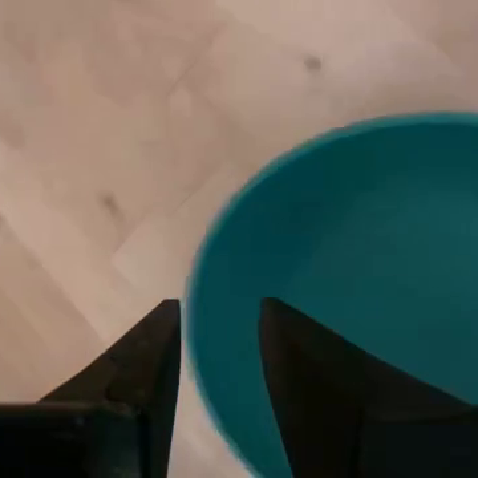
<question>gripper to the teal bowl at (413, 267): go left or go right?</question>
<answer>right</answer>
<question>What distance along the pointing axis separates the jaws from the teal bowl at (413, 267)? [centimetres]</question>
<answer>6.8</answer>
